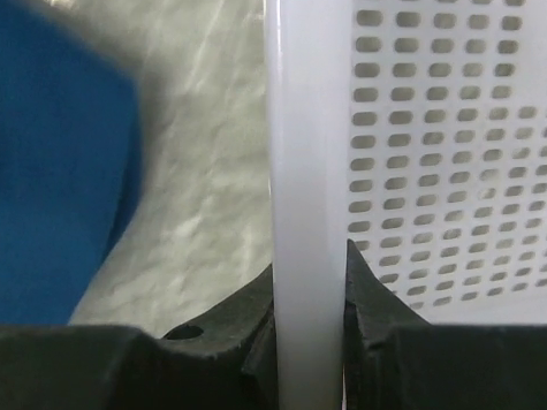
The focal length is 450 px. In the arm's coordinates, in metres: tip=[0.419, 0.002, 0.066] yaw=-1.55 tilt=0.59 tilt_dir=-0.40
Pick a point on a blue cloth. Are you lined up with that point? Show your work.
Blue cloth: at (50, 151)
Going straight down, the gripper lands at: (294, 194)
Gap right in the picture ≈ -0.080 m
Gap up in the picture ≈ 0.035 m
Picture right, in the arm's axes = (cos(yaw), sin(yaw)) = (cos(-1.55), sin(-1.55)) = (0.021, -1.000)
Picture up, in the arm's axes = (-sin(yaw), cos(yaw)) = (1.000, 0.021)
Move = gap right × picture right + gap up × picture up = -0.080 × (0.021, -1.000) + 0.035 × (1.000, 0.021) = (0.033, 0.081) m
New position = tip + move = (0.419, 0.002) + (0.033, 0.081) = (0.452, 0.083) m
Distance to move = √(0.033² + 0.081²) = 0.087 m
Lined up (within 0.02 m)? 0.087 ≥ 0.02, so no
